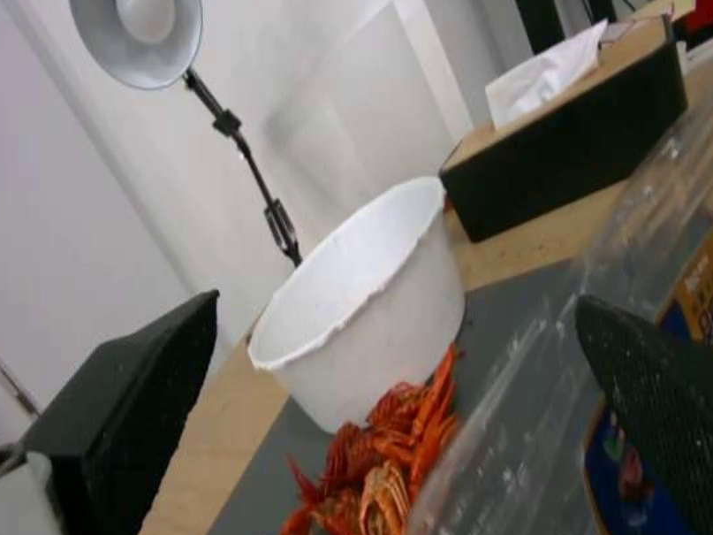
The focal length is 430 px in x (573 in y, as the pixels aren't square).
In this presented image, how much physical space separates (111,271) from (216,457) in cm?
73.2

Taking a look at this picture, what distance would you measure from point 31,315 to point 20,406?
0.157m

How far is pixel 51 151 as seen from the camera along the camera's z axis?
1052 mm

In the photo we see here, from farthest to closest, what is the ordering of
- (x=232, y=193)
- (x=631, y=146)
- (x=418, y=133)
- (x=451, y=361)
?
(x=232, y=193)
(x=418, y=133)
(x=631, y=146)
(x=451, y=361)

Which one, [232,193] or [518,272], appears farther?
[232,193]

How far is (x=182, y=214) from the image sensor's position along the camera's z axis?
110.9cm

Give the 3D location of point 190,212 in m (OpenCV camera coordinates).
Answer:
(-0.417, -0.103, 1.088)

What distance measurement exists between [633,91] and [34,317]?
3.923 feet

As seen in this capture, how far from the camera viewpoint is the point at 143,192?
1146mm

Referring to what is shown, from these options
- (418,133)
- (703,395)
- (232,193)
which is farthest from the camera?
(232,193)

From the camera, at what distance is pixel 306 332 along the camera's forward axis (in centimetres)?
51.3

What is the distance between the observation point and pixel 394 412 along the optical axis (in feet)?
1.140

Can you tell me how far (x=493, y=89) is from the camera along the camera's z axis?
0.488 m

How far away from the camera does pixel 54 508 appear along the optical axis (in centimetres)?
6.2

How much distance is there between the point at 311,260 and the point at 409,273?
8.42 inches

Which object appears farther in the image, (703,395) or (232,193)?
(232,193)

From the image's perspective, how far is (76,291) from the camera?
105.8 centimetres

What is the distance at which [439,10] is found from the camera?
1.983 feet

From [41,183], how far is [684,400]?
49.90 inches

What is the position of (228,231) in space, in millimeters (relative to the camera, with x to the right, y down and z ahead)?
(-309, -65, 1046)

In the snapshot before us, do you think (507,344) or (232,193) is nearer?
(507,344)

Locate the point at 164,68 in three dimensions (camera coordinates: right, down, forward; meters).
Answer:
(-0.213, -0.166, 0.484)

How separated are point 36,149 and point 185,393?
3.959 feet
